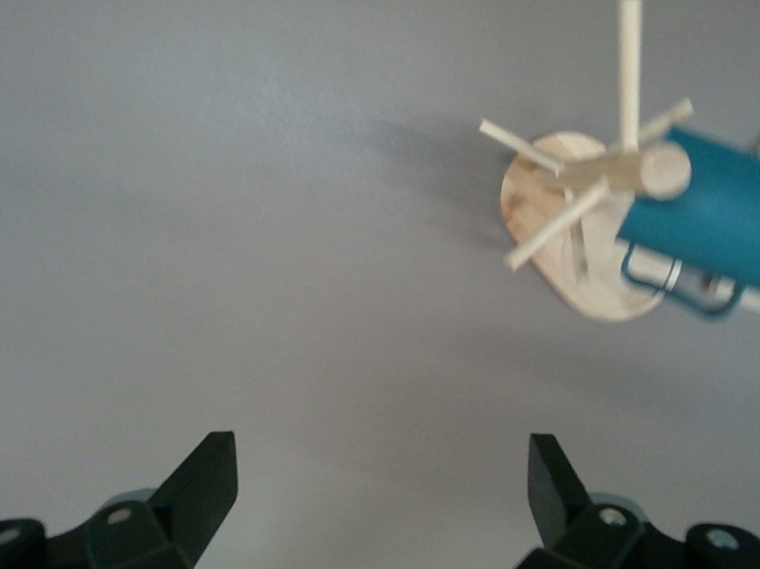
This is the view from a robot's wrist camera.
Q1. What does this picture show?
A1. A robot gripper's view of a plain grey surface, with a wooden peg stand and a teal object hanging on it at the upper right.

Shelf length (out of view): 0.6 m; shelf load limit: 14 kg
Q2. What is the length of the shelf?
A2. 0.6 m

Q3. sideways + vertical offset from gripper axis to the cup at pixel (729, 214)
[centimeters]
A3. Right: 18.6 centimeters / up: 8.6 centimeters.

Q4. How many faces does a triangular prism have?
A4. A triangular prism has five faces.

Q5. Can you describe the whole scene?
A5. A wooden stand with several pegs and a round-edged base sits at the upper right on a plain grey surface, with a teal mug-like object beside it that is cut off by the edge of the photo. Two black gripper fingers reach in from the bottom left and bottom right corners. The rest of the surface is empty.

Q6. depth from camera for the cup at pixel (729, 214)
[centimeters]
A6. 27.4 centimeters.

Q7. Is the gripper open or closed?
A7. It is open.

